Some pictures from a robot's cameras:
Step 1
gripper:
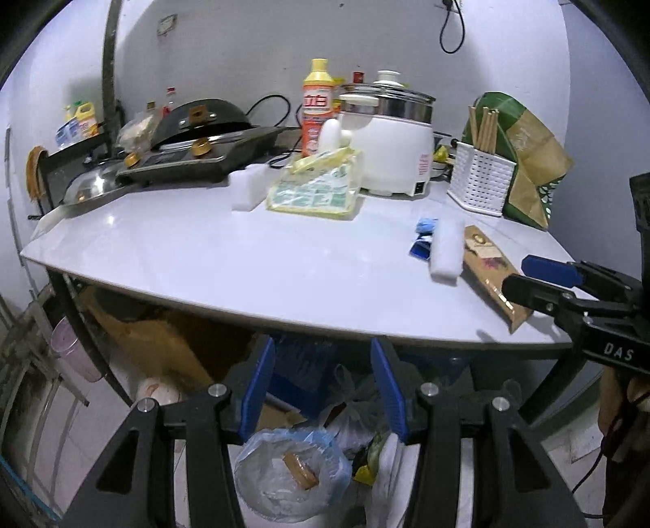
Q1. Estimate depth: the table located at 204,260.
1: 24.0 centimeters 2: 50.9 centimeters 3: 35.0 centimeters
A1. 1

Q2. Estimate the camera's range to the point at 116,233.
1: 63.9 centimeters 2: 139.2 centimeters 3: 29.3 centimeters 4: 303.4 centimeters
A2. 3

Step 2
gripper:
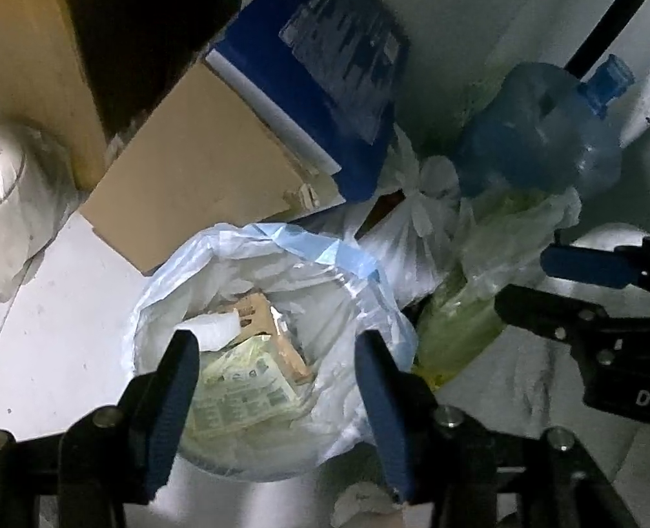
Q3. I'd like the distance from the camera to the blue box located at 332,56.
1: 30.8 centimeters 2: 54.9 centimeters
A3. 1

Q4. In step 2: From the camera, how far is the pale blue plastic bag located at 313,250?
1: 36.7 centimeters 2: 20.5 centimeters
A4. 1

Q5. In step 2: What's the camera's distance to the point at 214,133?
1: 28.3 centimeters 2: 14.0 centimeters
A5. 1

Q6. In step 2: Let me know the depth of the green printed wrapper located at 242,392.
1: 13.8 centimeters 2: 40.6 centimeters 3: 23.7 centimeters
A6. 2

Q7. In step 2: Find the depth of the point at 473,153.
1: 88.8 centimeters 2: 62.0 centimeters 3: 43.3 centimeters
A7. 2

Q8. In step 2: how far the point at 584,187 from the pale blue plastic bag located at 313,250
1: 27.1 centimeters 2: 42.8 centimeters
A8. 2

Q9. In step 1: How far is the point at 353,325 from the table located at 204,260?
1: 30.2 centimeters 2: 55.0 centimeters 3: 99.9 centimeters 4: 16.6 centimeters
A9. 4

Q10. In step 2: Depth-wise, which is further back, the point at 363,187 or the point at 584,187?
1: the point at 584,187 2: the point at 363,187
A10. 1

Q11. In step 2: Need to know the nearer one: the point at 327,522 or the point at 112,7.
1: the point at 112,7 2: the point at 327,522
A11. 1

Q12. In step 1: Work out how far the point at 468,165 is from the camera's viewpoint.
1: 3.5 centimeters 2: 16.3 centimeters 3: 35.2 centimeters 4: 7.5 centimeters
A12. 3

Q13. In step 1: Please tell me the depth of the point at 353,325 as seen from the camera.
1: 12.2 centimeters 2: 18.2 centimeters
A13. 2

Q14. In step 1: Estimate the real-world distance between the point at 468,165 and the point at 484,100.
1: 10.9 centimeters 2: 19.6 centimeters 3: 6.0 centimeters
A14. 2

